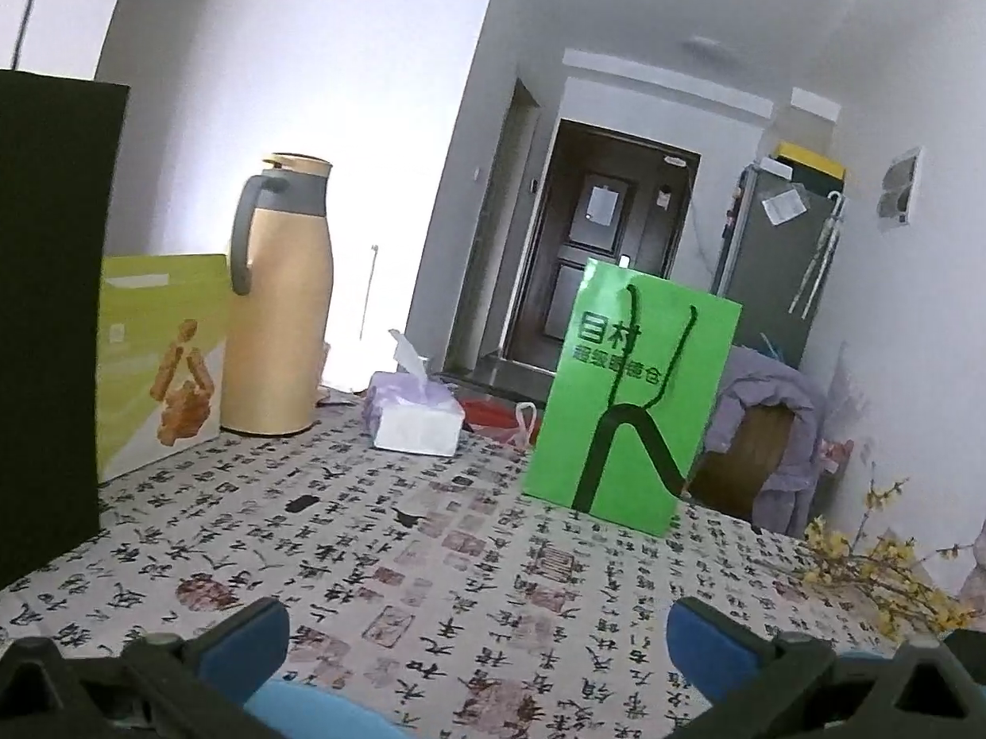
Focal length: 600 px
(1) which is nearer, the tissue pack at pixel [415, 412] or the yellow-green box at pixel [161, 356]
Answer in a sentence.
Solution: When the tissue pack at pixel [415, 412] and the yellow-green box at pixel [161, 356] are compared by distance to the camera, the closer is the yellow-green box.
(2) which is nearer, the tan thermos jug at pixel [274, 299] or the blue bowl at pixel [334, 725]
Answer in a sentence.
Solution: When the tan thermos jug at pixel [274, 299] and the blue bowl at pixel [334, 725] are compared by distance to the camera, the closer is the blue bowl.
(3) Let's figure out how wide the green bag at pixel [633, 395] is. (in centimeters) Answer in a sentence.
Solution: Measured across, the green bag at pixel [633, 395] comes to 18.2 cm.
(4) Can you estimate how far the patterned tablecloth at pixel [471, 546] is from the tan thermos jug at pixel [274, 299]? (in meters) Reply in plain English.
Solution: Straight-line distance, the tan thermos jug at pixel [274, 299] to the patterned tablecloth at pixel [471, 546]: 0.344 m.
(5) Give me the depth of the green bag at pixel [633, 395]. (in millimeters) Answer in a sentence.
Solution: The distance between the lens and the green bag at pixel [633, 395] is 646 mm.
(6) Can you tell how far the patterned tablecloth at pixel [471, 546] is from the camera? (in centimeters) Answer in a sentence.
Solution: The z-distance from the camera to the patterned tablecloth at pixel [471, 546] is 56.2 cm.
